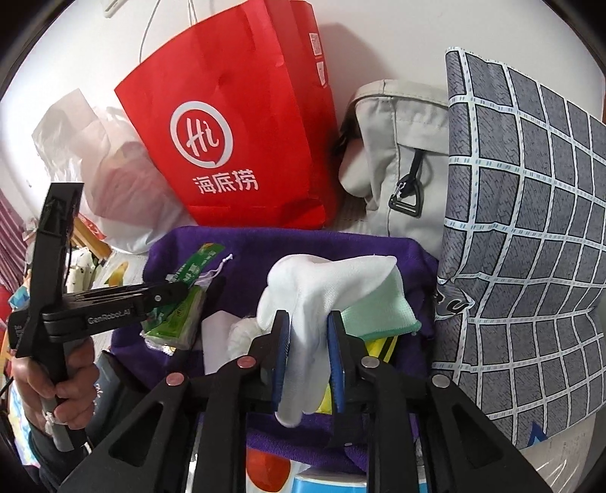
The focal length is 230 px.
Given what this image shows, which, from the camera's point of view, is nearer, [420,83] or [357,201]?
[420,83]

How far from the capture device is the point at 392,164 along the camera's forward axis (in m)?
0.20

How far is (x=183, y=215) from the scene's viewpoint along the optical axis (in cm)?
35.2

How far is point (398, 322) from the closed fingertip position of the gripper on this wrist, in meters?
0.06

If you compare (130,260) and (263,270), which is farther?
(130,260)

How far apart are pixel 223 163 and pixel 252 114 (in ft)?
0.24

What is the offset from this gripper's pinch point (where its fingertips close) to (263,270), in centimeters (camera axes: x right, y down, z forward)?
(-5.4, -2.2, 14.3)

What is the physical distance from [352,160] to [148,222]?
31.7 cm

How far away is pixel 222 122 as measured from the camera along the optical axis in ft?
0.61

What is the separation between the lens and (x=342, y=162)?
244 millimetres

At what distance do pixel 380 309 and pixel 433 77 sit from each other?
277mm

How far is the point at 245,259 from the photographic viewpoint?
28.6 cm

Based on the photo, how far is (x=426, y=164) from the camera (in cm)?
17.3

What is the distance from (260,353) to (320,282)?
0.160 ft

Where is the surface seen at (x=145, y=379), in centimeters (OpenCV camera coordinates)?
(-17.1, 12.7, 17.6)

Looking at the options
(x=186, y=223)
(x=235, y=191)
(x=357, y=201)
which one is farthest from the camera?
(x=186, y=223)

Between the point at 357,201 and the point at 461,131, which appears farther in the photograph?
the point at 357,201

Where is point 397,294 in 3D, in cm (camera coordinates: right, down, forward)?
(6.1, 2.5, 15.1)

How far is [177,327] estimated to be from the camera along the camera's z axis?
203 millimetres

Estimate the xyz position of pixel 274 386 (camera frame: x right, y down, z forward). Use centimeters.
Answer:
(-1.2, 4.4, 7.1)

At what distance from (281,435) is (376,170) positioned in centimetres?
25.3

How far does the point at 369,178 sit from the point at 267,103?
0.410 feet

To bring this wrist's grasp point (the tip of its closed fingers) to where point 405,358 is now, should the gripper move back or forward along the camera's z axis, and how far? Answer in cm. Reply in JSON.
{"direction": "forward", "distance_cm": 2.5}

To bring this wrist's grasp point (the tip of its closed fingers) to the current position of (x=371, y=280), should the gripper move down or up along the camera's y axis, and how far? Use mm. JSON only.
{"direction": "up", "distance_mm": 24}

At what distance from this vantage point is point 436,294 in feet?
0.56

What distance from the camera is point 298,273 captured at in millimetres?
131

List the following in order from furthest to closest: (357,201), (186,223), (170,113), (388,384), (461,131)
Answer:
(186,223) → (357,201) → (170,113) → (461,131) → (388,384)
